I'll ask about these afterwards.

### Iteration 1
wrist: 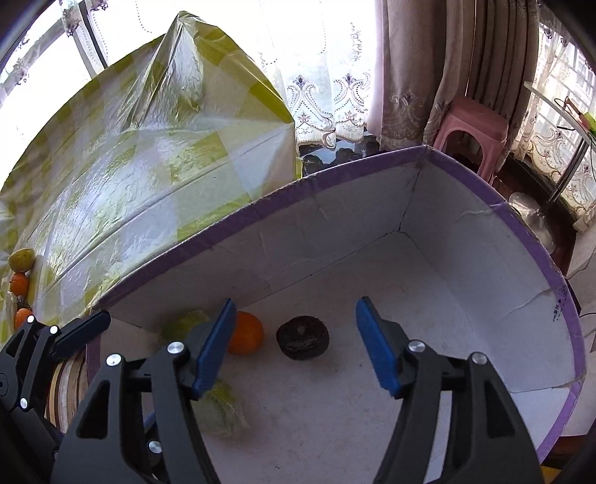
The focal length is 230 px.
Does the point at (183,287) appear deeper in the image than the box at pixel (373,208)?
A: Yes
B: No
B
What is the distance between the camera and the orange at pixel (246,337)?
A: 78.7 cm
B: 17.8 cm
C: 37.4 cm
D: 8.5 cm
B
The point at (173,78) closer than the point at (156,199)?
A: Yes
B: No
B

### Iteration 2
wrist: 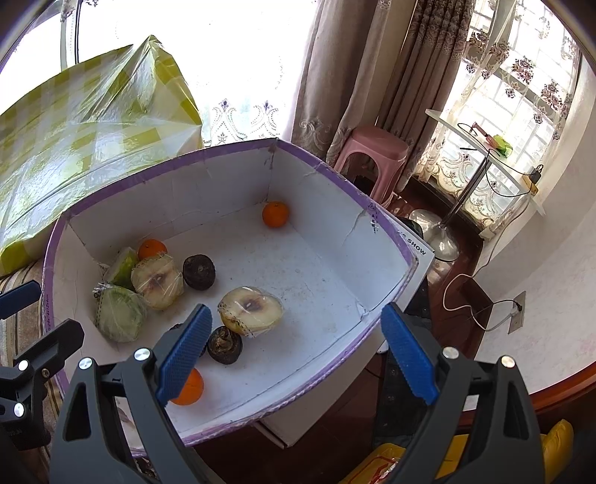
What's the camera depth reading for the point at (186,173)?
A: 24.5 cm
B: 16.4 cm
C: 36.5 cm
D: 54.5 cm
A
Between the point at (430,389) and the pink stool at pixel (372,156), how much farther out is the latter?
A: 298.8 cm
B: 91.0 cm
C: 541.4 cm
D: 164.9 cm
B
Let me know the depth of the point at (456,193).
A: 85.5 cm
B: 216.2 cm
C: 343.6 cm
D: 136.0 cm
D
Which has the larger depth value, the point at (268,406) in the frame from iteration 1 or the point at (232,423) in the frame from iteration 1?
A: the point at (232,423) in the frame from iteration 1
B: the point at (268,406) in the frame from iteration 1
B
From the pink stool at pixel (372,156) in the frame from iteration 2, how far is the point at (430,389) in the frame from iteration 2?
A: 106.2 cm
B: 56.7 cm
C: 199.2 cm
A
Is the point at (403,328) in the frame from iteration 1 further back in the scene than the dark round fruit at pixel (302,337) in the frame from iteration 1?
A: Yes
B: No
A
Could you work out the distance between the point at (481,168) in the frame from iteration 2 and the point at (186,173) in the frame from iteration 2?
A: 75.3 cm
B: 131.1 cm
B
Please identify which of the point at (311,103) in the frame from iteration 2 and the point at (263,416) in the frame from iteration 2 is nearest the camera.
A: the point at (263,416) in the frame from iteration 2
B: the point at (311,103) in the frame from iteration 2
A
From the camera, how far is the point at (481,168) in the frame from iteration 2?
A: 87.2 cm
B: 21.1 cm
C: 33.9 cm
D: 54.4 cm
A
